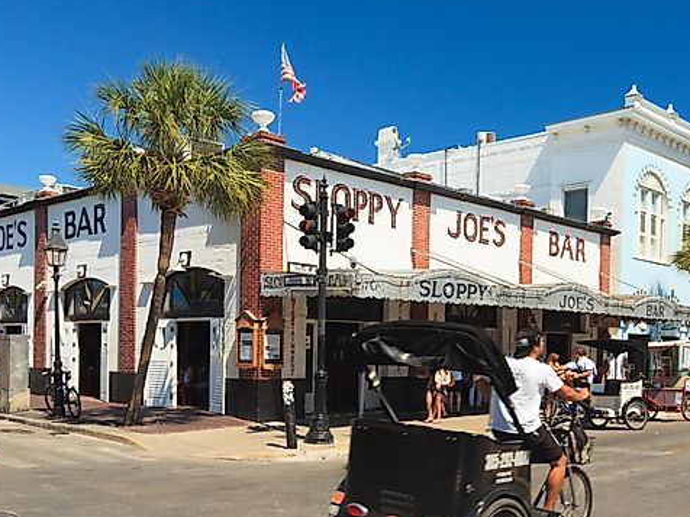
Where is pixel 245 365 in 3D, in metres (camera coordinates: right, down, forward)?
(-2.04, 2.19, 17.92)

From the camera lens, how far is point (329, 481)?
11.4 m

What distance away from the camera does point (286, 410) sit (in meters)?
14.9

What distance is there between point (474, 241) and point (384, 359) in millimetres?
17099

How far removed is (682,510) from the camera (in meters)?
10.0

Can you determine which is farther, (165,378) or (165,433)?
(165,378)

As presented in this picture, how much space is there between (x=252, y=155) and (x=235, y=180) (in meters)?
0.94

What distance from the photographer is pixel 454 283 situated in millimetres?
18814

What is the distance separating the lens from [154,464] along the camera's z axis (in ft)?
42.9

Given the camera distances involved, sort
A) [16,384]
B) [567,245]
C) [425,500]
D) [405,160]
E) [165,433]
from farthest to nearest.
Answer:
1. [405,160]
2. [567,245]
3. [16,384]
4. [165,433]
5. [425,500]

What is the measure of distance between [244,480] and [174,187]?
665 cm

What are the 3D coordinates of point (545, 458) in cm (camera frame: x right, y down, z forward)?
(156, 155, 700)

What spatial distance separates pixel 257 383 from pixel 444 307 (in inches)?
255

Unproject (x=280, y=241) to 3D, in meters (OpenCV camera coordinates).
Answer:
(-1.39, -0.38, 18.82)

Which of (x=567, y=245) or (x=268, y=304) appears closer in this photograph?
(x=268, y=304)

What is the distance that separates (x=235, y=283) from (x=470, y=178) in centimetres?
1954

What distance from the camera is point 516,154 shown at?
114 feet

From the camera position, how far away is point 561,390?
24.2 feet

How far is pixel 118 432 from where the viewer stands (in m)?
16.3

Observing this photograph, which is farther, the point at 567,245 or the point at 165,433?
the point at 567,245

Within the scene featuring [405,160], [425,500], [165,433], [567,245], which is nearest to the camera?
[425,500]

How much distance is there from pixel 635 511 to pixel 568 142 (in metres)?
24.9

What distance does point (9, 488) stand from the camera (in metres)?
10.3
